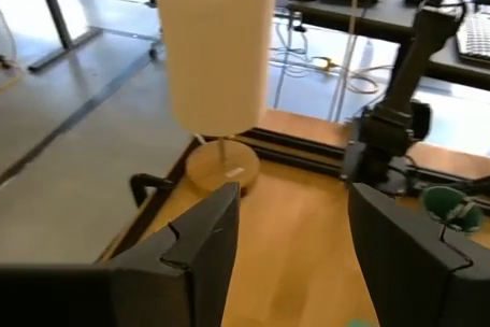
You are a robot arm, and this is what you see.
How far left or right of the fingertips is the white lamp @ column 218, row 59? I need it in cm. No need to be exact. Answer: 7 cm to the left
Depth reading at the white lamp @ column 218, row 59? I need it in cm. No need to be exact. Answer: About 45 cm
